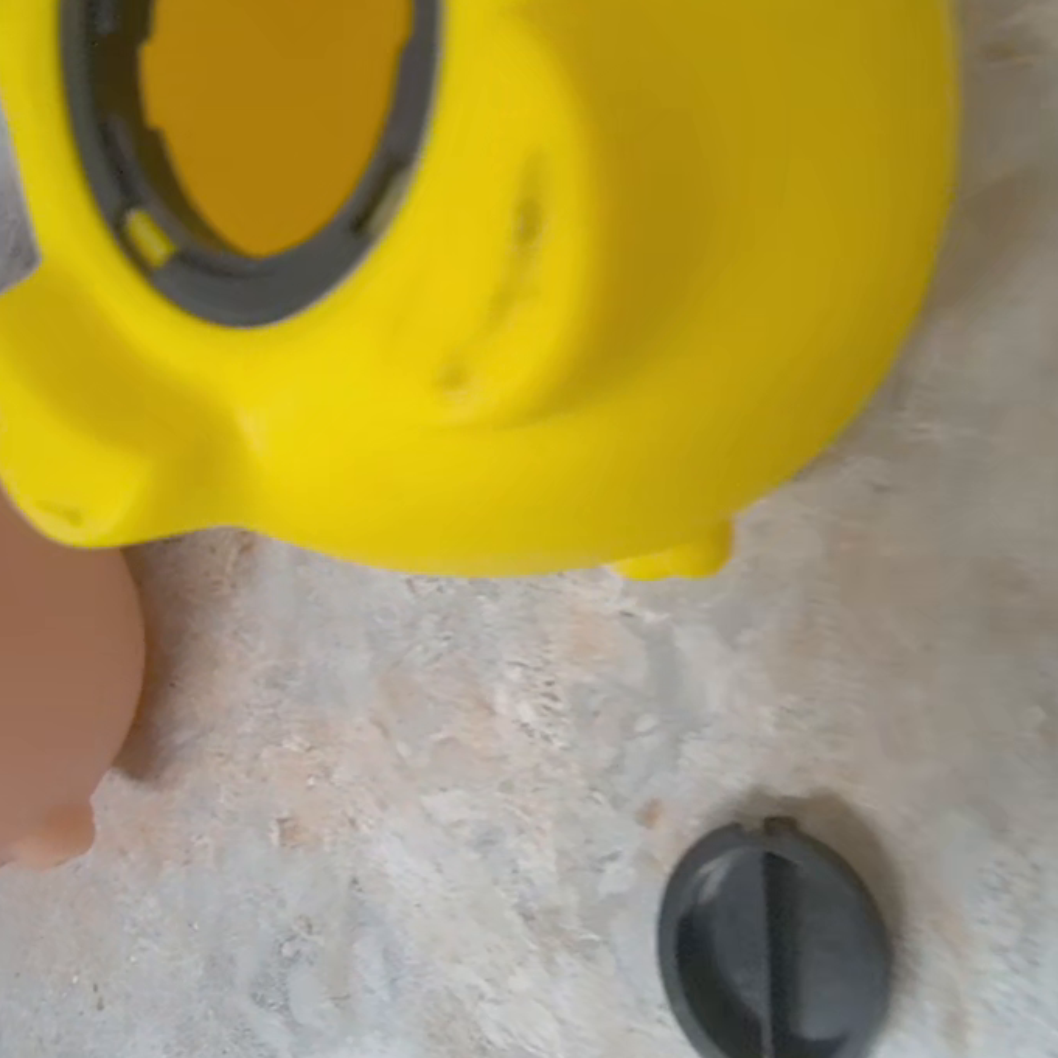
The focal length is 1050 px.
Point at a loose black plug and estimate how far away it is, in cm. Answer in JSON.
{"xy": [772, 960], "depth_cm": 15.6}
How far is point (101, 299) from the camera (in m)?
0.10
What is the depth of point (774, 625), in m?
0.16
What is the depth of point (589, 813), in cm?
18.2
